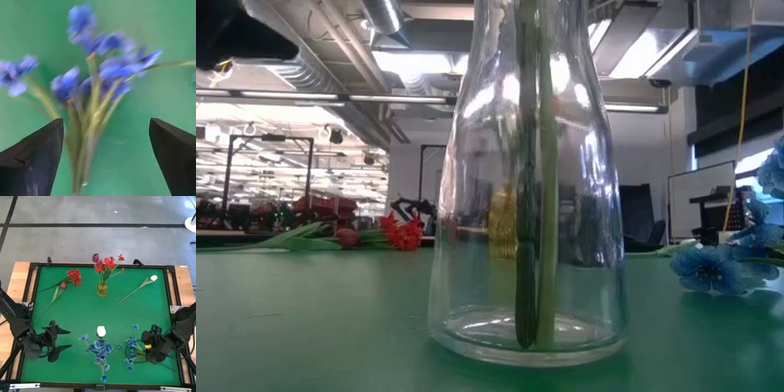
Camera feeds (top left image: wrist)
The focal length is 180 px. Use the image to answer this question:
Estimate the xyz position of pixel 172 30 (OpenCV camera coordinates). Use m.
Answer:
(0.087, -0.080, 0.210)

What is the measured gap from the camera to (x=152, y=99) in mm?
213

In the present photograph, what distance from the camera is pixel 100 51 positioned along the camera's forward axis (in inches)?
8.39

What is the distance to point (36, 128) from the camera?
0.230m

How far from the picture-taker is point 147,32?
213mm

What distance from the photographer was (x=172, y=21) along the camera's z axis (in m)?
0.210

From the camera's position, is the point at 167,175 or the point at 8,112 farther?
the point at 8,112

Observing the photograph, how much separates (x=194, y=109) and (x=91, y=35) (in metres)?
0.151

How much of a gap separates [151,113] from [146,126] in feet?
0.054

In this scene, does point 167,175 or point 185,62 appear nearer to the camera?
point 167,175

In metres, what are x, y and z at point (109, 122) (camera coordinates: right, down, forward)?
(0.014, 0.030, 0.219)

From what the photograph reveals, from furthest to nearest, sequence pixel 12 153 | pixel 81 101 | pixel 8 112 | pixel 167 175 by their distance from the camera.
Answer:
1. pixel 8 112
2. pixel 81 101
3. pixel 167 175
4. pixel 12 153

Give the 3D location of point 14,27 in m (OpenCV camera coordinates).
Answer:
(-0.113, -0.096, 0.233)

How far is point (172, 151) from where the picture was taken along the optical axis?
0.086m

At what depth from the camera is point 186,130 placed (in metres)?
0.209

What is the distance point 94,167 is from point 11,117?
0.128 m

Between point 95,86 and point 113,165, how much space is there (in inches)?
4.01

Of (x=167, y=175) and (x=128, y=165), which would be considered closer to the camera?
(x=167, y=175)

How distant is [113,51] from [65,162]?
0.151 m

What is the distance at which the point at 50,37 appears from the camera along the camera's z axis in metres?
0.227

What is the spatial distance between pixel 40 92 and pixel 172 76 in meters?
0.162

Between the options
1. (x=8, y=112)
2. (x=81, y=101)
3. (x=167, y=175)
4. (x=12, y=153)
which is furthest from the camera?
(x=8, y=112)

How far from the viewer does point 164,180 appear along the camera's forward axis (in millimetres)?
212
